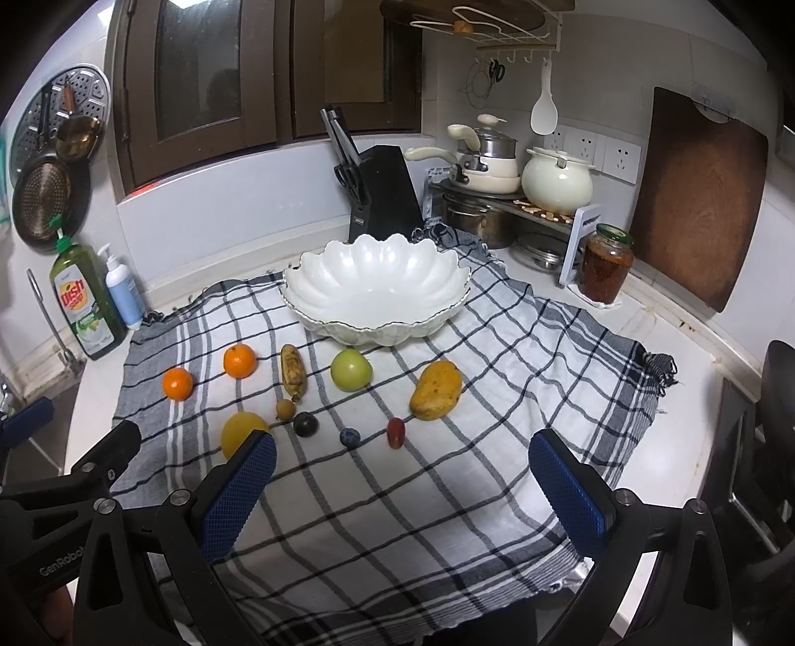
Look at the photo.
Q1. Work out which of the checked cloth at [447, 497] and the dark round fruit at [304, 424] is closer to the camera.
A1. the checked cloth

Q2. what is distance of the spotted banana at [292, 370] to the camera
Measure in centimetres.
A2. 35.1cm

Q3. teleop here, will the green apple at [352, 369] fit between the pads at 8cm open?
A3. yes

Q4. For the white scalloped bowl at [376, 293] and the red grape at [396, 431], which is farther from the camera?
A4. the white scalloped bowl

Q5. Edge to edge, how wide is the mango at [436, 390]? Measure in centimetres.
A5. 4.8cm

Q6. Taking depth into account, what's the distance between the blueberry at [349, 438] and the green apple at [352, 369]? Measure in centimetres.
A6. 7.8cm

